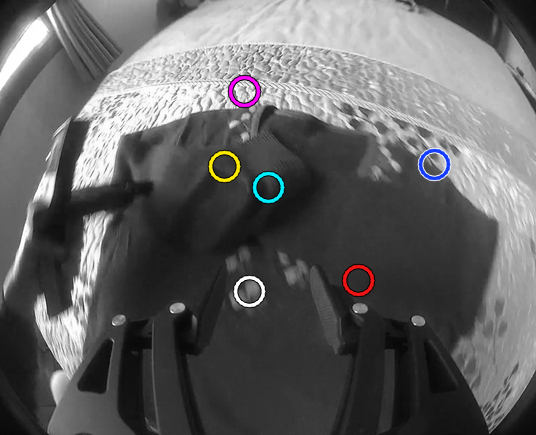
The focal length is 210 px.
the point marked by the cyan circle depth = 206 millimetres
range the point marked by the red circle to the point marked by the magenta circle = 307 millimetres
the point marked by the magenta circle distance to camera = 279 millimetres
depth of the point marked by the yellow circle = 225 millimetres
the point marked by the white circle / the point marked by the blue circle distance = 272 millimetres
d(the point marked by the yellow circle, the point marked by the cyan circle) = 61 millimetres
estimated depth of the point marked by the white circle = 180 millimetres
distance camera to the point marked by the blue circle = 196 millimetres
